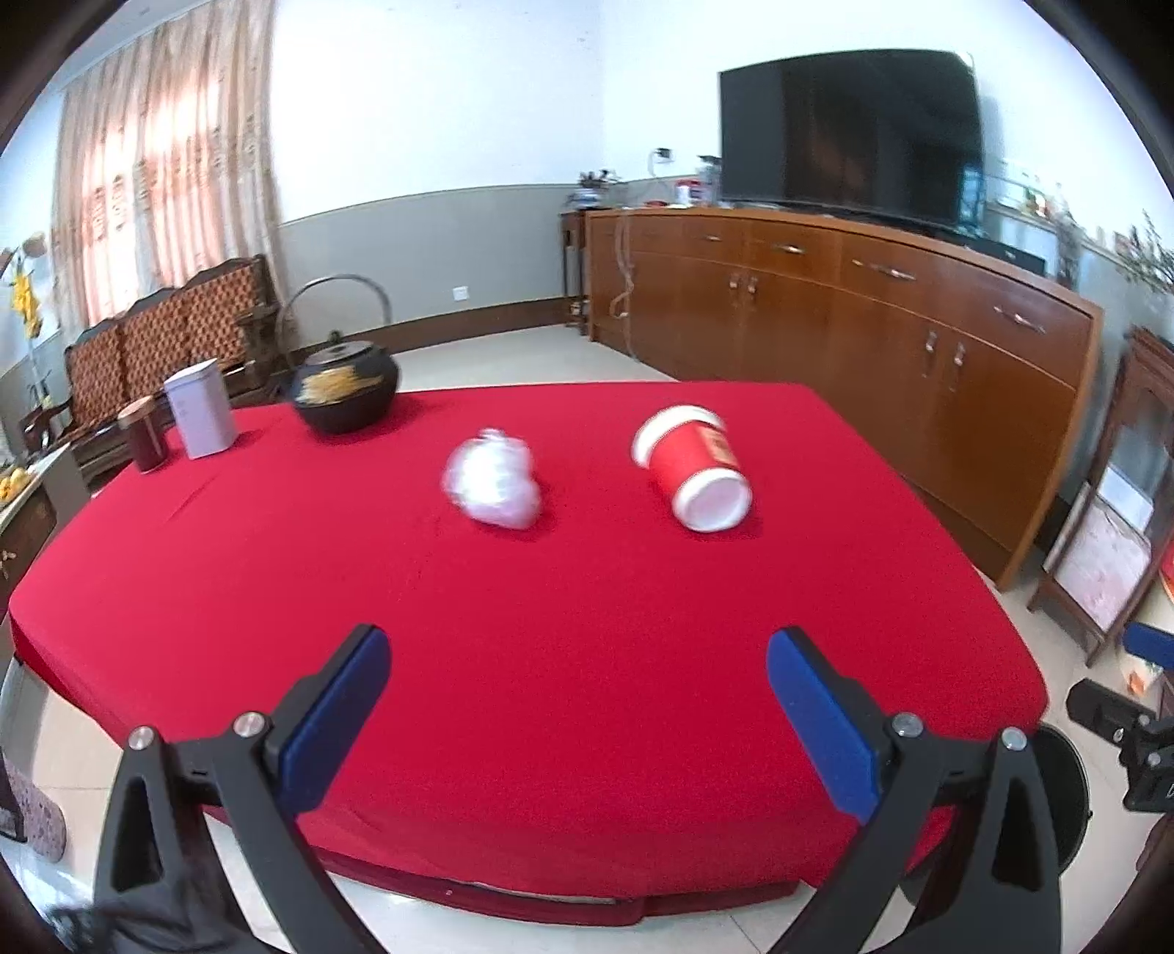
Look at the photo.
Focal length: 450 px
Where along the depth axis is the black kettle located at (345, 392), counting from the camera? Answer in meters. approx. 0.458 meters
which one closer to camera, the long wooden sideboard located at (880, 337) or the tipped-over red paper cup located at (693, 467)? the tipped-over red paper cup
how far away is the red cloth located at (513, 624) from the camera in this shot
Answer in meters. approx. 0.257 meters
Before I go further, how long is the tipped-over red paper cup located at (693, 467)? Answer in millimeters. approx. 107 millimeters
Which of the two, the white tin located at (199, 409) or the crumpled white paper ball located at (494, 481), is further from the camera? the white tin
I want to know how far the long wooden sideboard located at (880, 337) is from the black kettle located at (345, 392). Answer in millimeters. approx. 1246 millimeters
